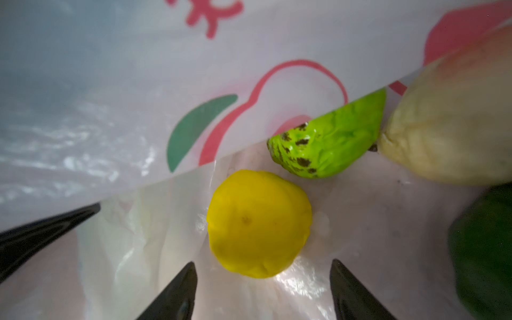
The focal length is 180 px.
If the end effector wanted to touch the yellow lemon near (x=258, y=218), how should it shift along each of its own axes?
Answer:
right 0.1 cm, then up 1.2 cm, then forward 2.3 cm
